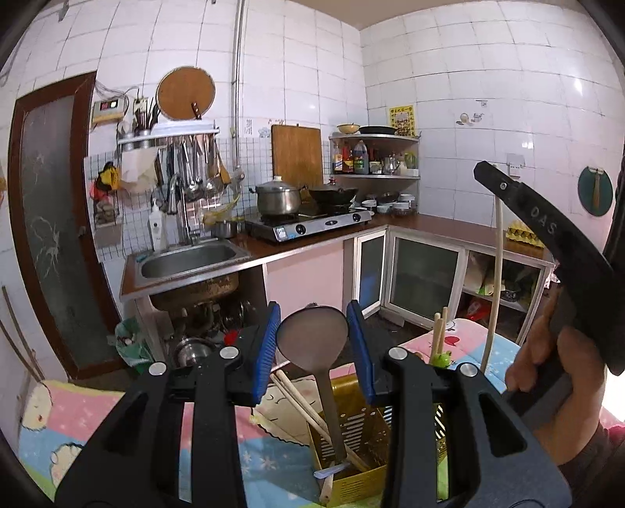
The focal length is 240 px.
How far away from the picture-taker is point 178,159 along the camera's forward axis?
108.8 cm

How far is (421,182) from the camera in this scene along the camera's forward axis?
181.4 cm

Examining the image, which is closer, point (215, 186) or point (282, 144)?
point (215, 186)

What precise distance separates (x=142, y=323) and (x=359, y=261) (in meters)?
1.184

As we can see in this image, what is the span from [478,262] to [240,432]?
4.660 feet

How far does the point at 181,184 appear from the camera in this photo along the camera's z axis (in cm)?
109.5

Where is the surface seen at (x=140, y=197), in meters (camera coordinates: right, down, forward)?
(-0.942, -0.283, 1.054)

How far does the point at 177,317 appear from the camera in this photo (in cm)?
129.7

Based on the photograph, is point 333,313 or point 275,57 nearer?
point 333,313

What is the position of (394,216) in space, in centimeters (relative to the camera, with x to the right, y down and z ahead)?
(62.9, -24.7, 176.3)

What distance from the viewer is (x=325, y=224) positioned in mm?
1280

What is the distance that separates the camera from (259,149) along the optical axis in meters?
1.457

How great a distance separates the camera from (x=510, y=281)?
1087 mm

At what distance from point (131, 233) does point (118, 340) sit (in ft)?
1.941

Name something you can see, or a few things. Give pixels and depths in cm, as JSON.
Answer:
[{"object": "pot", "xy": [277, 195], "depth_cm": 119.9}, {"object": "sink", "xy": [188, 258], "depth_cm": 101.8}, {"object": "corner shelf", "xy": [384, 176], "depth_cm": 169.8}, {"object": "yellow slotted utensil holder", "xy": [354, 442], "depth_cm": 21.6}, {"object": "metal spoon", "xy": [313, 340], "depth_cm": 10.6}]

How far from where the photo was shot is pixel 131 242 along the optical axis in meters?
1.074

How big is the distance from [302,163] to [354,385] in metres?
1.656

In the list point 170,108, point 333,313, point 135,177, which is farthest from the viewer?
point 170,108
